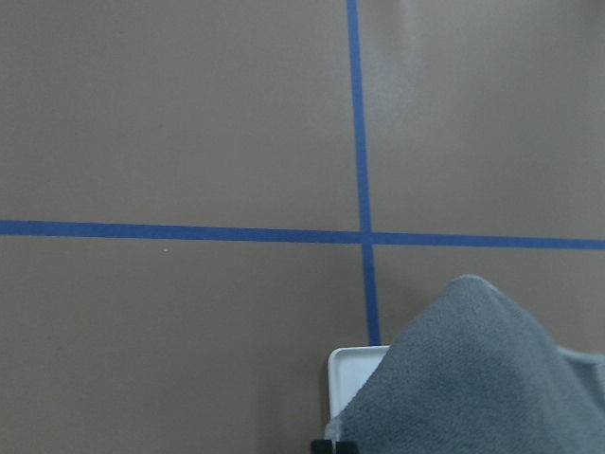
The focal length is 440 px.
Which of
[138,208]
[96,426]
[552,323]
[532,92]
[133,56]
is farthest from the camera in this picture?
[532,92]

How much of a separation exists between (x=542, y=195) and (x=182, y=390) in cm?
36.8

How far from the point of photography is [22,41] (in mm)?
319

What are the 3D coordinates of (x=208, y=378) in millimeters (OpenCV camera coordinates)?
(-65, 105, 305)

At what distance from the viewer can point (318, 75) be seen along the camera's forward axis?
1.259ft

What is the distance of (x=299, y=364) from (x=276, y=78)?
0.232 metres

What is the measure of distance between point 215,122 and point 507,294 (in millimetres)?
291

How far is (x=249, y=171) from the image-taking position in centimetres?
34.7

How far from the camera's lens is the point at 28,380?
0.276 m

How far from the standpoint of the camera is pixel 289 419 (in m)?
0.314

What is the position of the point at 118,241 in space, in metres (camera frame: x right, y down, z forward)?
(-0.128, 0.010, 0.308)

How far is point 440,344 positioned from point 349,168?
18.3 cm

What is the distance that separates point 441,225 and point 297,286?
5.63 inches

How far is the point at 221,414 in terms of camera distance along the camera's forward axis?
0.993 feet

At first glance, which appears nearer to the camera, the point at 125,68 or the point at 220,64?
the point at 125,68

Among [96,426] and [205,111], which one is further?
[205,111]

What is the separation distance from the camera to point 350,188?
369 mm

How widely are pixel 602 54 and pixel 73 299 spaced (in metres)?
0.587

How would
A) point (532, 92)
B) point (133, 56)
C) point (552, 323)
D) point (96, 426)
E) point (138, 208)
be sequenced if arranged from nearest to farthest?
point (96, 426), point (138, 208), point (133, 56), point (552, 323), point (532, 92)

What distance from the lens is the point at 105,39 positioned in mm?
337

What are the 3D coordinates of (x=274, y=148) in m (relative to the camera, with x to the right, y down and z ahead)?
(-0.023, -0.064, 0.357)

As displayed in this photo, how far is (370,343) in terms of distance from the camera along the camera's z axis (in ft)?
1.127

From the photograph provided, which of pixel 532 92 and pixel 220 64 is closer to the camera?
pixel 220 64
